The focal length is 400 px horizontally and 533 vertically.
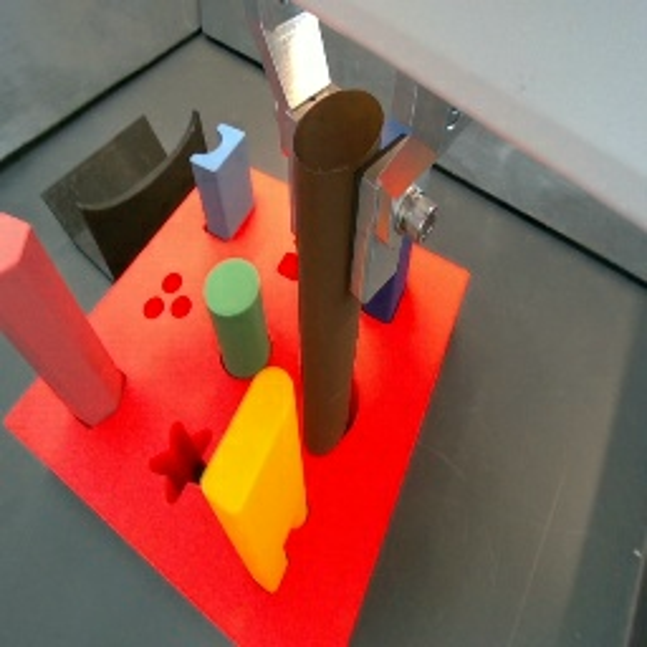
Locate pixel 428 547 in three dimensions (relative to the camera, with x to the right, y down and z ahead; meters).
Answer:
(0.072, 0.107, 0.253)

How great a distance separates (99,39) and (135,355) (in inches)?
15.70

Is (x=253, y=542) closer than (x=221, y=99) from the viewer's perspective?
Yes

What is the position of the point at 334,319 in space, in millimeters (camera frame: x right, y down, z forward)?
(7, -2, 146)

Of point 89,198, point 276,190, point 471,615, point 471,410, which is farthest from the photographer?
point 89,198

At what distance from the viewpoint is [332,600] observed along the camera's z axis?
7.78 inches

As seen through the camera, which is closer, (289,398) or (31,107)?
(289,398)

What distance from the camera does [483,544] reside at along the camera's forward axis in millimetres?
253

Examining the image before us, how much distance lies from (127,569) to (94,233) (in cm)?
19.3

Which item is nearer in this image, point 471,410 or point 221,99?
point 471,410

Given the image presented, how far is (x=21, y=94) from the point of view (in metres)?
0.449

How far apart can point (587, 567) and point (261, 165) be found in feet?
1.262

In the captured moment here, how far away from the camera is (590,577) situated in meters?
0.242

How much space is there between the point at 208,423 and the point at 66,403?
0.263ft

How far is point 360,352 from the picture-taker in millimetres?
262

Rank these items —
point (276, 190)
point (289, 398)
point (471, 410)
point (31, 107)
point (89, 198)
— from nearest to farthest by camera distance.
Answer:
point (289, 398)
point (471, 410)
point (276, 190)
point (89, 198)
point (31, 107)

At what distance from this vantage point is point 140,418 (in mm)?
245

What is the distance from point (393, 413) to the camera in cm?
24.2

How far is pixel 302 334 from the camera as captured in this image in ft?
0.533

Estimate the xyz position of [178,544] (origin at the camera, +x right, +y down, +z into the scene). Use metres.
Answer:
(-0.074, 0.088, 0.211)

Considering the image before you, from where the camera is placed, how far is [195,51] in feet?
1.805

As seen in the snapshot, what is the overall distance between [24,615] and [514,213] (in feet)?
1.497

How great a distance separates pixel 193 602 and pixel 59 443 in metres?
0.115
